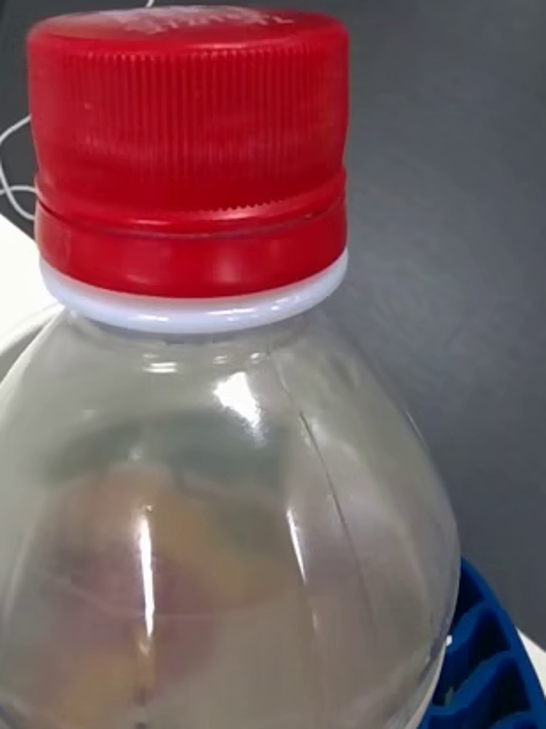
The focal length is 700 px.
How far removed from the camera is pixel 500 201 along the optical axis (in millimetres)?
1325

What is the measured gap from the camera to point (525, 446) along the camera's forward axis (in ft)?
4.073

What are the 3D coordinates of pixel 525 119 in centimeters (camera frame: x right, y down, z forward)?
(48.9, -47.6, 136.0)

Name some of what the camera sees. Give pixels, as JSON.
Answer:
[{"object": "plastic bottle", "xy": [206, 511]}, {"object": "red cap", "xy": [190, 156]}]

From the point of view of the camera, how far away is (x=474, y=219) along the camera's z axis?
1319 millimetres

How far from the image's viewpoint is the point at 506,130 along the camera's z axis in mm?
1355

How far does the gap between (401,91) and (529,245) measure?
0.390 metres

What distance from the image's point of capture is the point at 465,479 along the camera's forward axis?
48.40 inches

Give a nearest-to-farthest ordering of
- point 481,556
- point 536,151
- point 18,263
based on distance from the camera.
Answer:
1. point 18,263
2. point 481,556
3. point 536,151

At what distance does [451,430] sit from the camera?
124.4cm

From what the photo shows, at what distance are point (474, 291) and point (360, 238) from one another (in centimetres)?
22.4

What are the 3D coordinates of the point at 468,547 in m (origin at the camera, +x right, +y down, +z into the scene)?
(0.319, 0.297, 1.208)

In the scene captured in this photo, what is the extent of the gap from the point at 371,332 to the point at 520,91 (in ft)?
1.901

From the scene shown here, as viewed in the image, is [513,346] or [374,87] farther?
[374,87]

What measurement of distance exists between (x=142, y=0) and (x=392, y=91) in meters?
0.565

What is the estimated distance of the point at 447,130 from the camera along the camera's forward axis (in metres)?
1.353

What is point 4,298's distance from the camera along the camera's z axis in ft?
1.682
